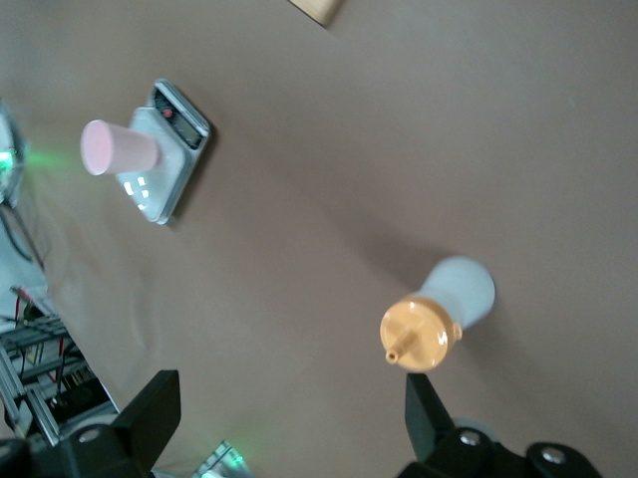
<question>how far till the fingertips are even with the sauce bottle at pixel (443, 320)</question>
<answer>Approximately 11.6 cm.</answer>
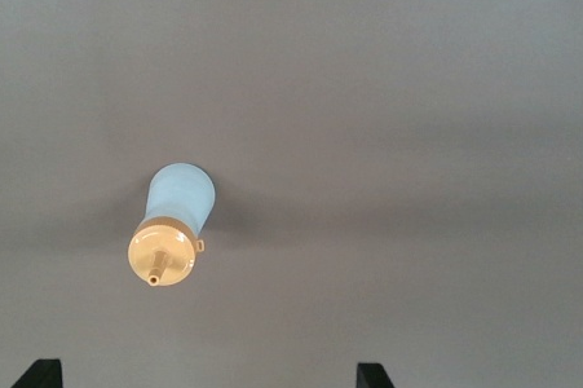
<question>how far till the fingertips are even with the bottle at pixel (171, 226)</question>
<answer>Approximately 23.0 cm.</answer>
